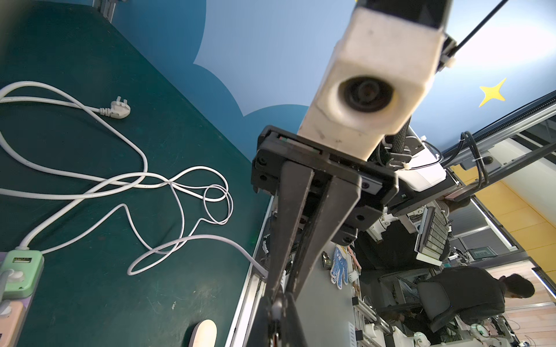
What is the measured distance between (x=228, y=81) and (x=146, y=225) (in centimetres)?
45.1

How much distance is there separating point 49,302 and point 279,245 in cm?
34.2

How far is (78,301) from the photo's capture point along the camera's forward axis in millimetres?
270

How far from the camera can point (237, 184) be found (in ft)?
1.98

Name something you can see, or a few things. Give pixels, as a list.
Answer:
- thin pale cable (216, 237)

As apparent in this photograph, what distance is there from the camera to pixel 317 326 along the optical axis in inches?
22.66

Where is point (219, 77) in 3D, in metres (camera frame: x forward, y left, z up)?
(0.599, 0.169, 0.320)

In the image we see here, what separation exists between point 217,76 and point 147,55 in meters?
0.21

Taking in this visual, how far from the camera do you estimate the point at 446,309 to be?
1.85 metres

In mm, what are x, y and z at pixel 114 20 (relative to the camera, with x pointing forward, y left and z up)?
(545, 446, 440)

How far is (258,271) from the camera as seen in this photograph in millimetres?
508

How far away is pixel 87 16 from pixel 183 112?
0.29m

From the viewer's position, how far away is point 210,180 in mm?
532

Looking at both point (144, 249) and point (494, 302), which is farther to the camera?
point (494, 302)

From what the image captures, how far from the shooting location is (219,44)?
1.811ft

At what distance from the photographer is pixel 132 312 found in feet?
1.00

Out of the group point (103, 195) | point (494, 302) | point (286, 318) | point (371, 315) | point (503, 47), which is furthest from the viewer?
point (494, 302)

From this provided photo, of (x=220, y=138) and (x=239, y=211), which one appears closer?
(x=239, y=211)
